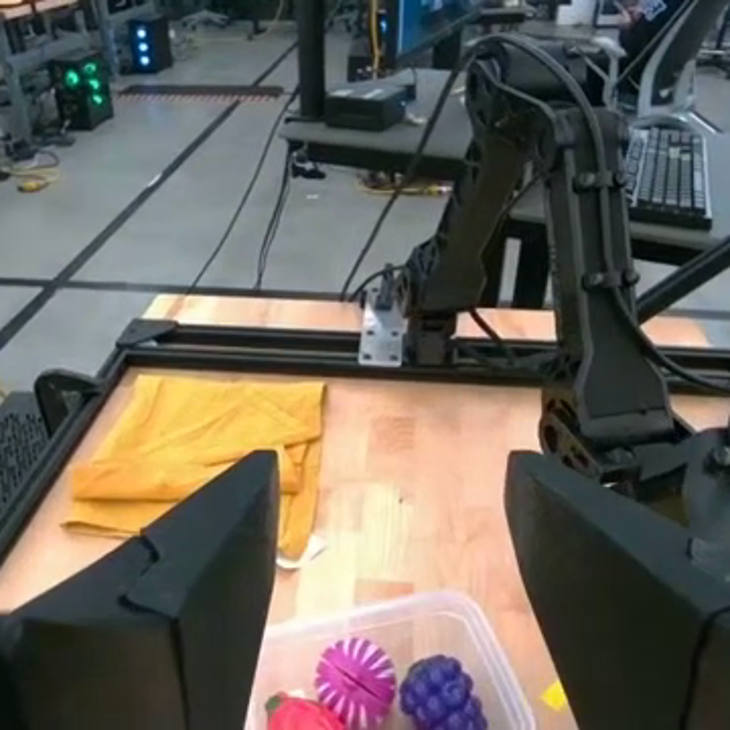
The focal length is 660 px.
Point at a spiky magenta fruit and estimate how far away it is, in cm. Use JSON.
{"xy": [353, 670], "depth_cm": 42.7}
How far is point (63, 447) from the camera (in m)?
0.657
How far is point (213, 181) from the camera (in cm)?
396.1
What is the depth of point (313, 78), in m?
1.144
